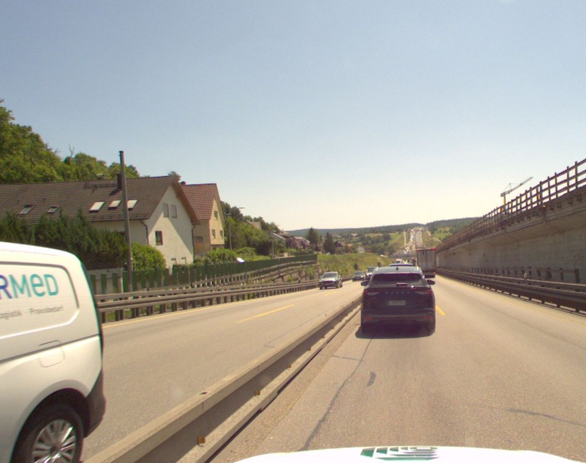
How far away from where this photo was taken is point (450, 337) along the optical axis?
9.79m

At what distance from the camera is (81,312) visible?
411 centimetres

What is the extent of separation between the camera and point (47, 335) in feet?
12.1

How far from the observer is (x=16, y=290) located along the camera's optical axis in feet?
11.7

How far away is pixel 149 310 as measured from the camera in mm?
5109

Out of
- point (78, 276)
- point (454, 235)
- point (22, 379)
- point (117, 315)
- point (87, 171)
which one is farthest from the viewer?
point (454, 235)

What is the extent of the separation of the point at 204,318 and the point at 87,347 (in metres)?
13.1

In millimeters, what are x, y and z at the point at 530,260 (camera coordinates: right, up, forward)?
(17126, -2004, 31399)

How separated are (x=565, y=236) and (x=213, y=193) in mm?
54002

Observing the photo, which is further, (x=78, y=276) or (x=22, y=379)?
(x=78, y=276)

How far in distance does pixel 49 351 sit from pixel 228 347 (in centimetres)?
658

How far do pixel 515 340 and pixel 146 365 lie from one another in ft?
23.8

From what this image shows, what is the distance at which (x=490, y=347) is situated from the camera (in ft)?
27.1

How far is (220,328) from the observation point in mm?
13819

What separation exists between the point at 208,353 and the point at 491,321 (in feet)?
24.6

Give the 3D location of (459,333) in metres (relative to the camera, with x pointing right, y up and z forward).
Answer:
(3.81, -2.30, 10.13)

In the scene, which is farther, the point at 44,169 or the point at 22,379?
the point at 44,169

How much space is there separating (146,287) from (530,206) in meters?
26.6

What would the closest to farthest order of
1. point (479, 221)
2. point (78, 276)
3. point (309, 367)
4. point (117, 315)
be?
point (78, 276) → point (117, 315) → point (309, 367) → point (479, 221)

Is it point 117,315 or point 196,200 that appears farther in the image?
point 196,200

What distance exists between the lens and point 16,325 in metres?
3.45

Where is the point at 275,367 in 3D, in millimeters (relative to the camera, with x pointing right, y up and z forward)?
(-182, -1835, 6517)

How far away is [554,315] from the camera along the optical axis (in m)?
13.2
